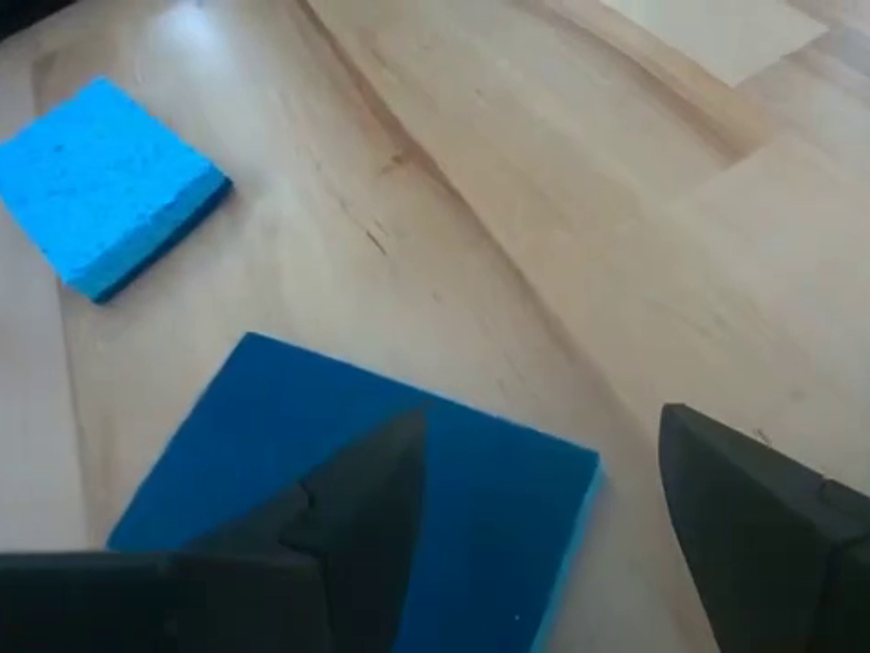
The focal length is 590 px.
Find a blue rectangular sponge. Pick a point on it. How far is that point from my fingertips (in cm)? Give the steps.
Where the fingertips would meet: pixel (549, 431), depth ≈ 10.9 cm
Blue rectangular sponge: pixel (107, 187), depth ≈ 20.9 cm
Forward = object depth − fingertip depth = 20.9 − 10.9 = 10.0 cm
Right of the fingertips ≈ -14.8 cm
Down from the fingertips ≈ -7.0 cm
Distance = √(forward² + right² + down²) = √(10.0² + (-14.8)² + (-7.0)²) = 19.2 cm
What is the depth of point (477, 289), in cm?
17.0
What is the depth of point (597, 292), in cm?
16.1
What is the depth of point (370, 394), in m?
0.145
